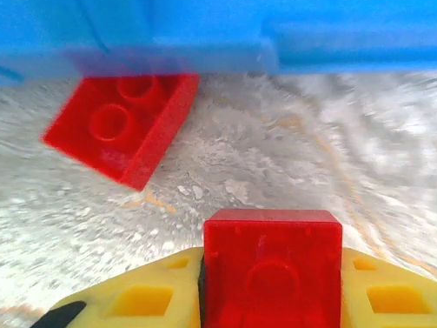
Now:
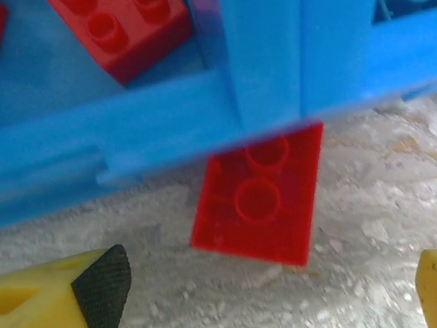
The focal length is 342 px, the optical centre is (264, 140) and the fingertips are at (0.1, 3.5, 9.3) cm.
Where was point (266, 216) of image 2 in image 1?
[112, 137]
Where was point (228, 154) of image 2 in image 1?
[103, 78]
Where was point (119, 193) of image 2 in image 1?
[27, 93]
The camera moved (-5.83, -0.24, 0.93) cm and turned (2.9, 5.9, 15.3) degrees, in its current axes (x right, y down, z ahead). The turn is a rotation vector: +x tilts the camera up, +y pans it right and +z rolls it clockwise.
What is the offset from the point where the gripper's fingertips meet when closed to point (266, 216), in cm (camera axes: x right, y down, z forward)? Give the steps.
Same point in image 1: (112, 137)
Lens distortion: small
Without the rotation = (112, 137) rotated by (-2.9, -5.9, -15.3) degrees = (75, 202)
Disparity in x = 75 - 266 = -191 px
Pixels from centre = 75 - 264 = -189 px
Depth = (focal length · move right - pixels from centre · move ahead) / disparity = (342 · (-5.83) - (-189) · 0.93) / (-191) = (-1993.86 - (-175.77)) / (-191) = -1818.09 / (-191) = 9.5 cm
Right of the camera = (x - centre x) · depth / focal length = (266 - 264) · 9.5 / 342 = 0.1 cm
Down from the camera = (y - centre y) · depth / focal length = (216 - 140) · 9.5 / 342 = 2.1 cm
From the fingertips = (right, down, depth) - fingertips = (0.1, 2.1, 9.5) - (0.1, 3.5, 9.3) = (0.0, -1.4, 0.2) cm
Is that point where the fingertips would close? maybe
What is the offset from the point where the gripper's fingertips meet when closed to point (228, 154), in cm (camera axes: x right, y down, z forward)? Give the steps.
Same point in image 1: (103, 78)
Lens distortion: small
Without the rotation = (103, 78) rotated by (-2.9, -5.9, -15.3) degrees = (50, 144)
Disparity in x = 50 - 228 = -178 px
Pixels from centre = 50 - 264 = -214 px
Depth = (focal length · move right - pixels from centre · move ahead) / disparity = (342 · (-5.83) - (-214) · 0.93) / (-178) = (-1993.86 - (-199.02)) / (-178) = -1794.84 / (-178) = 10.1 cm
Right of the camera = (x - centre x) · depth / focal length = (228 - 264) · 10.1 / 342 = -1.1 cm
Down from the camera = (y - centre y) · depth / focal length = (154 - 140) · 10.1 / 342 = 0.4 cm
From the fingertips = (right, down, depth) - fingertips = (-1.1, 0.4, 10.1) - (0.1, 3.5, 9.3) = (-1.2, -3.1, 0.8) cm
Is that point where the fingertips would close? no
